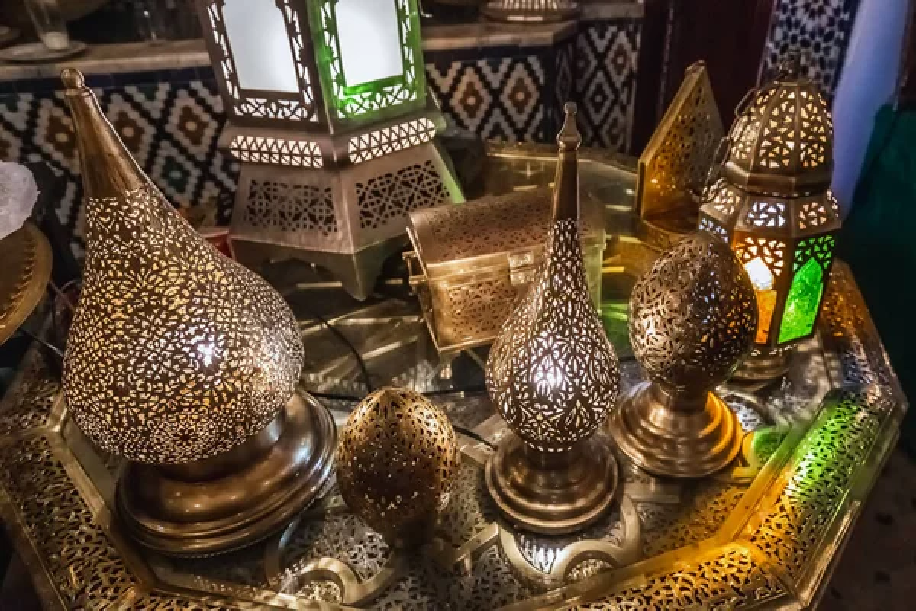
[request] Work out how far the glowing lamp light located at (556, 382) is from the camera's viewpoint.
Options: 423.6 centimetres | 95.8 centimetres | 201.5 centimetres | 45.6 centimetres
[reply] 95.8 centimetres
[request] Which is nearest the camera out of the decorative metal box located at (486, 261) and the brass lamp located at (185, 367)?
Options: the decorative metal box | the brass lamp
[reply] the brass lamp
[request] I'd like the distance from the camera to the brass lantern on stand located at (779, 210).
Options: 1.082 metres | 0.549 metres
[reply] 1.082 metres
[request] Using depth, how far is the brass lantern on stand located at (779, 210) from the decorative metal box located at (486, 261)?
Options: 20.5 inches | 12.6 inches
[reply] 12.6 inches
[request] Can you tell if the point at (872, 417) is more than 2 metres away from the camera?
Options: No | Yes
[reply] No
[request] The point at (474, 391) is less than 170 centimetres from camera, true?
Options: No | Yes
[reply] Yes
